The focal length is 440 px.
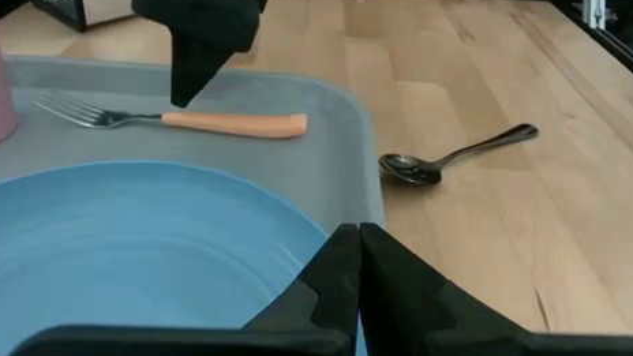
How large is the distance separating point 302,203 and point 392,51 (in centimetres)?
27.4

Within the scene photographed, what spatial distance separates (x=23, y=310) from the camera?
0.209 metres

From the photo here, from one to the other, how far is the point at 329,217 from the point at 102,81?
0.785ft

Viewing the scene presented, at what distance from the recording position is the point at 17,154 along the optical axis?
0.300 meters

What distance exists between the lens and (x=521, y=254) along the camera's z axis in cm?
27.0

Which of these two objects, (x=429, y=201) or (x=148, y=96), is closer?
(x=429, y=201)

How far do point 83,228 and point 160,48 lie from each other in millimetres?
260

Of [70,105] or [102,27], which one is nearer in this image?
[70,105]

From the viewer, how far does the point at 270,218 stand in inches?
9.62

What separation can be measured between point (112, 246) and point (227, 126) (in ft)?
0.426

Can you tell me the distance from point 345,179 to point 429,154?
7.8 centimetres

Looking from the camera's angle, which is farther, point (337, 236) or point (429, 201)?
point (429, 201)

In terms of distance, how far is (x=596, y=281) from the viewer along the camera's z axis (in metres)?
0.258

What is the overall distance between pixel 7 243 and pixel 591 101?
19.52 inches

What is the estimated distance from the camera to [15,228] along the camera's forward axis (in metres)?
0.234

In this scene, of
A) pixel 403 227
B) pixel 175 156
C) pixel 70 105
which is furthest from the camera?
pixel 70 105

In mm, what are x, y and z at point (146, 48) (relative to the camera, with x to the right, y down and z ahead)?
(-174, -133, 447)

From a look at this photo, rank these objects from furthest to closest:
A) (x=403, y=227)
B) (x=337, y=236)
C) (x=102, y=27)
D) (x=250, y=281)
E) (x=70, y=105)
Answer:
(x=102, y=27) > (x=70, y=105) > (x=403, y=227) > (x=250, y=281) > (x=337, y=236)

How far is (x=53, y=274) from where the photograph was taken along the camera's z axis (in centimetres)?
22.6

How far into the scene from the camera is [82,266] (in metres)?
0.231

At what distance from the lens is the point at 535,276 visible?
0.258m

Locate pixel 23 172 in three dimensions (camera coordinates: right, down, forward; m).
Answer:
(-0.192, -0.004, 0.287)

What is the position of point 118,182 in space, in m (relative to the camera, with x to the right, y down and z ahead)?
(-0.114, 0.002, 0.253)
